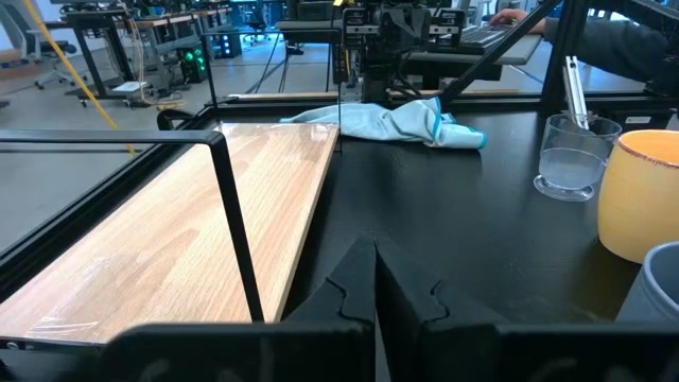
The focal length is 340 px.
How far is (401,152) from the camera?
1.800ft

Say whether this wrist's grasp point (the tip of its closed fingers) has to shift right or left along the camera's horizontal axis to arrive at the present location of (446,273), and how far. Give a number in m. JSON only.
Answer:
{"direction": "right", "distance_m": 0.084}

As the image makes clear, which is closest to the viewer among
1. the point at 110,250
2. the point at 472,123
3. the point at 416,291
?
the point at 416,291

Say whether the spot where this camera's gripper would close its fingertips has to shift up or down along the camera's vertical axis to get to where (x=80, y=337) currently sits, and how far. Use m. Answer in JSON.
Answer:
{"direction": "down", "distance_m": 0.072}

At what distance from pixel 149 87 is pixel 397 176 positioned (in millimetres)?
4128

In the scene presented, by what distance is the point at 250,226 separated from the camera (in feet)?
1.04

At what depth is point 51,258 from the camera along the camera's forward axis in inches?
14.03

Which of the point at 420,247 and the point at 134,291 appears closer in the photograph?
the point at 134,291

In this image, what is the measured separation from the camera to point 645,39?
0.72 metres

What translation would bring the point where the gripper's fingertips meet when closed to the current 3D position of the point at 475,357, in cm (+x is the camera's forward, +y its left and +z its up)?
(-6.8, -0.6, -0.1)

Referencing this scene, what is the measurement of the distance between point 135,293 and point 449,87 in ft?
2.20

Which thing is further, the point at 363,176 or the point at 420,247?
the point at 363,176

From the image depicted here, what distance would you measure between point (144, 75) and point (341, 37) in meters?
4.13

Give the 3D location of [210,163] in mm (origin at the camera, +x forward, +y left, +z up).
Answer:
(441, 169, 39)

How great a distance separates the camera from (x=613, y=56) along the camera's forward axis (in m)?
0.75

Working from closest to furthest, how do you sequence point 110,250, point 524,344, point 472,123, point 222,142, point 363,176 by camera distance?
point 524,344 → point 222,142 → point 110,250 → point 363,176 → point 472,123

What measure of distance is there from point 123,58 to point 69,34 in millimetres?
621

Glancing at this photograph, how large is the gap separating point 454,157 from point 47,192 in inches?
107.30

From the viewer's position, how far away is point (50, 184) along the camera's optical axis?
2342mm

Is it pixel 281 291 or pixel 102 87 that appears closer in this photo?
pixel 281 291

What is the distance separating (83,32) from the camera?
3.42 m

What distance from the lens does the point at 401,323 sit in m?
0.07

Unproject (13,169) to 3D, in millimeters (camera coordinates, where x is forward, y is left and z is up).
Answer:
(2565, 2481, 190)

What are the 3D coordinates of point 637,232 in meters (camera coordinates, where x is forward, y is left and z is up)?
(0.293, -0.254, -0.033)

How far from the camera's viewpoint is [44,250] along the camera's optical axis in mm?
360

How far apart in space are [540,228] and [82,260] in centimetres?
43.7

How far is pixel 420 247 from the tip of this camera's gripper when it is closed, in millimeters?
247
